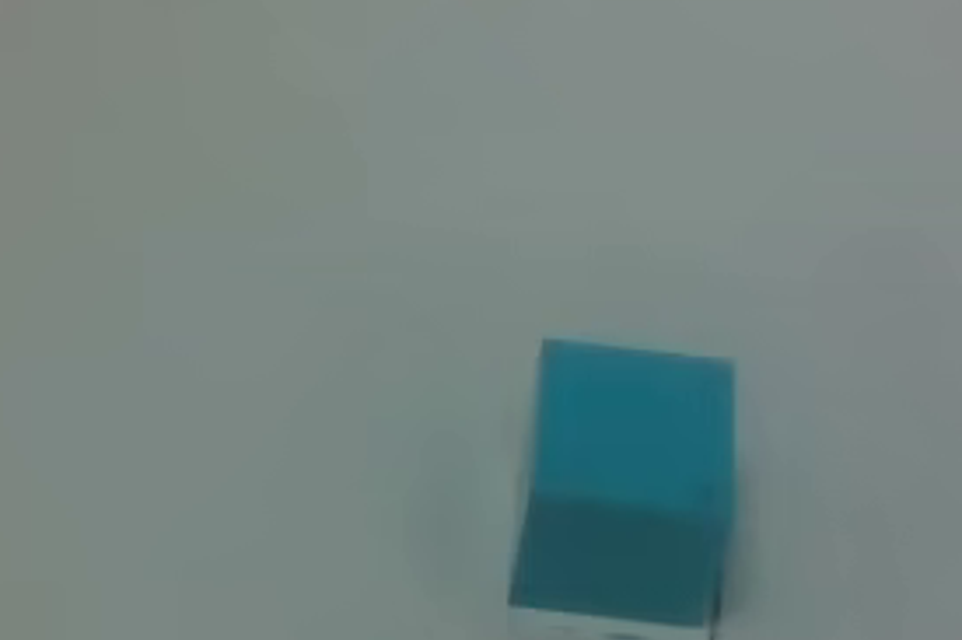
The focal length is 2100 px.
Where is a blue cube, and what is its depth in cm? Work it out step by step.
Position in the image: (634, 491)
Edges: (613, 630), (649, 352)
Size in the image = sqrt((649 - 613)^2 + (630 - 352)^2) = 280 px
Real size ≈ 5.6 cm
Depth = focal length * real size / size in the image = 2100 * 5.6 / 280 = 42.0 cm
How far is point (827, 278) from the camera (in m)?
0.489
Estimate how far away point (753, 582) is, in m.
0.431
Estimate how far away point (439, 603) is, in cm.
42.3
